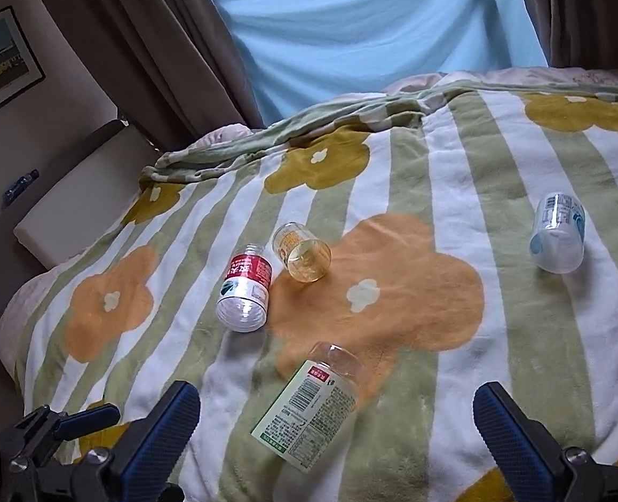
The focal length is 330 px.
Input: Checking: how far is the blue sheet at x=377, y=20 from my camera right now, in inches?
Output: around 35.5 in
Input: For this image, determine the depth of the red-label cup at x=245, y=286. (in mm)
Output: around 391 mm
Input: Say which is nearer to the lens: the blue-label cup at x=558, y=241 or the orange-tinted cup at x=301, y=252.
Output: the blue-label cup
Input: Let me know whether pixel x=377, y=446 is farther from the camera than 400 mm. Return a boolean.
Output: false
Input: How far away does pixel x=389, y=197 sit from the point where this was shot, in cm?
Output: around 49.6 cm
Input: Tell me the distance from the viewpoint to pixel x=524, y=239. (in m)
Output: around 0.321 m
